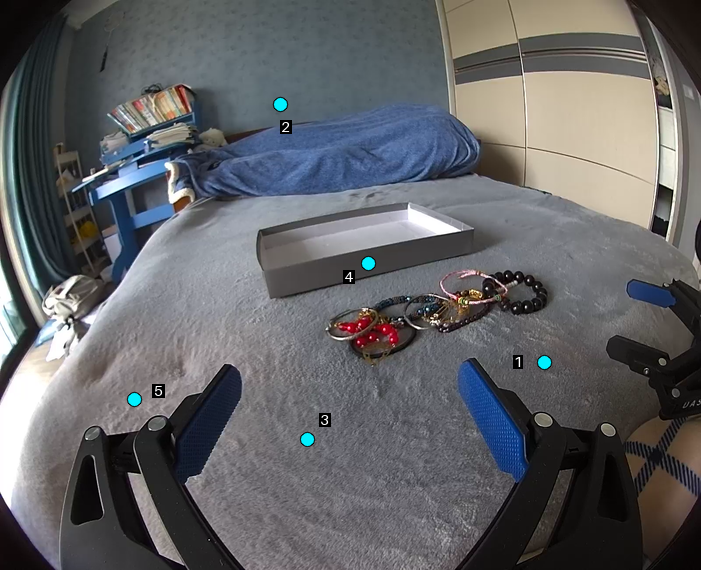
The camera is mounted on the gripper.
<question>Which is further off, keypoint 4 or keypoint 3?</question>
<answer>keypoint 4</answer>
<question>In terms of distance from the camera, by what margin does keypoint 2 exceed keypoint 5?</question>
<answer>1291 millimetres</answer>
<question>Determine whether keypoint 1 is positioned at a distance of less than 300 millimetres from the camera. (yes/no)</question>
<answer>yes</answer>
